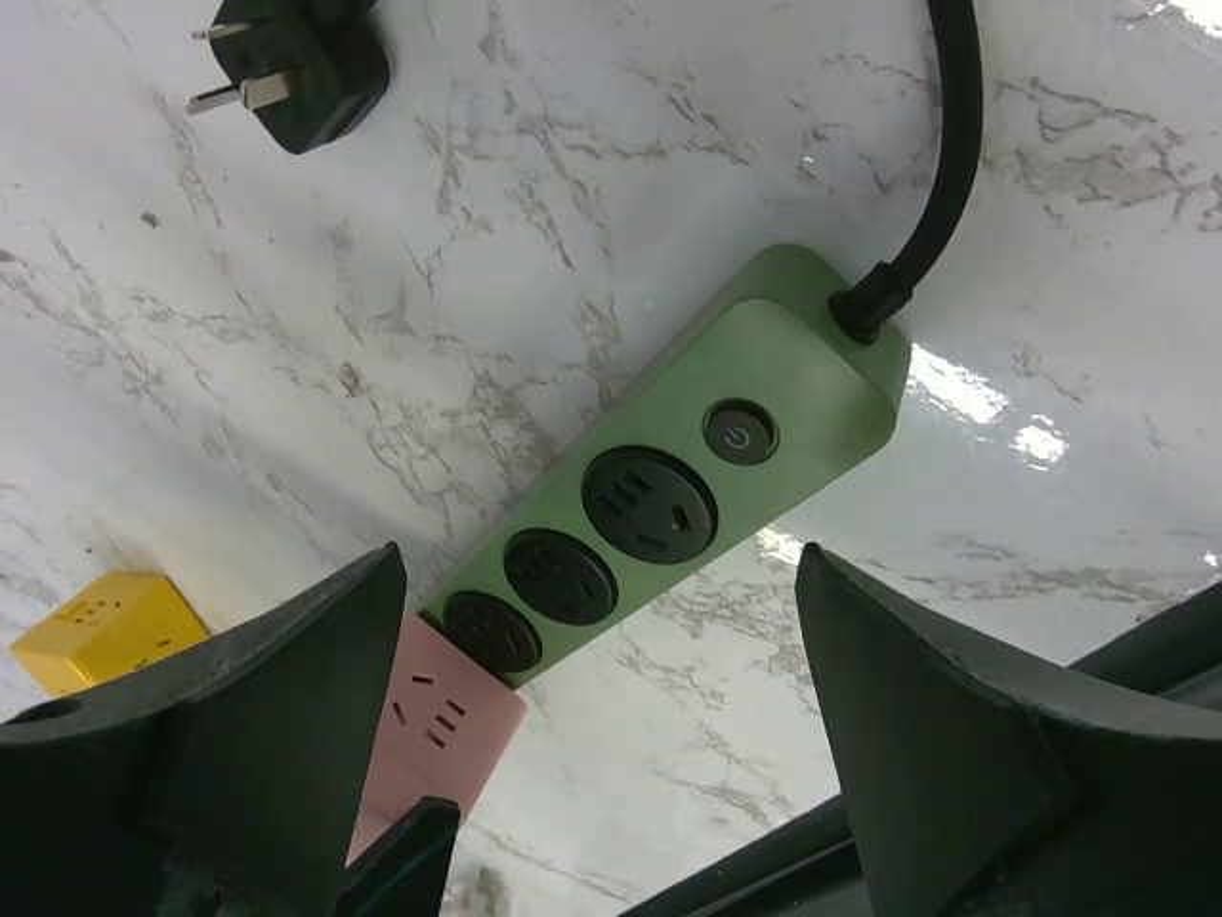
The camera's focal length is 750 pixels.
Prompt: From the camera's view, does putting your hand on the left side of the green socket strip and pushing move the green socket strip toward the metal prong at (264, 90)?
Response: no

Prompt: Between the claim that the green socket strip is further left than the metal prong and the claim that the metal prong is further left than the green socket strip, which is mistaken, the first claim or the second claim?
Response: the first claim

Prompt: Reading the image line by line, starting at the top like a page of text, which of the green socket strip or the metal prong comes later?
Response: the green socket strip

